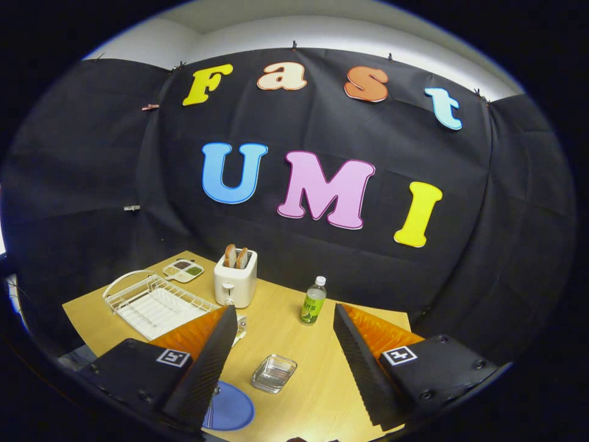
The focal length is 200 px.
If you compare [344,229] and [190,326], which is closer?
[190,326]

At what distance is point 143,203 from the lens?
91.3 centimetres

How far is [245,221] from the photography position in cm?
86.9

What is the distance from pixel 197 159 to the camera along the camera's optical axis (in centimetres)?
85.2

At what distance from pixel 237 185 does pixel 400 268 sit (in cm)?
82.5

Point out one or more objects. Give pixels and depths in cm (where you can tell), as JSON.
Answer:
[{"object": "small clear basket", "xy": [273, 372]}, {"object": "blue plate", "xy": [229, 406]}, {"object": "white toaster", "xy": [235, 280], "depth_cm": 57.0}, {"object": "white wire dish rack", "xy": [156, 302]}, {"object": "clear bottle", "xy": [313, 301]}, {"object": "small divided tray", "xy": [183, 269], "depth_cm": 75.2}]

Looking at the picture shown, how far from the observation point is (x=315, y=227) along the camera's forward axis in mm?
812

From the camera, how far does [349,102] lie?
67.0cm

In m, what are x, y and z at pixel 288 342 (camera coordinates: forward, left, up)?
(0.484, 0.016, -0.403)

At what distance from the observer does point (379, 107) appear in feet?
2.133

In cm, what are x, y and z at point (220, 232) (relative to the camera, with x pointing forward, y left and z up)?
(90.7, 35.0, -6.0)

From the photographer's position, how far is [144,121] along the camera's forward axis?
2.629 ft

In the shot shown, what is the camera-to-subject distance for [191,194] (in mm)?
896

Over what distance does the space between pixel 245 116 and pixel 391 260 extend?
96.2 centimetres

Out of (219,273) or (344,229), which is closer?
(219,273)

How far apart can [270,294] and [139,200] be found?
936 millimetres

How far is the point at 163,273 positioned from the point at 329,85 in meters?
1.161

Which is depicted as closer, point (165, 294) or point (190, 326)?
point (190, 326)
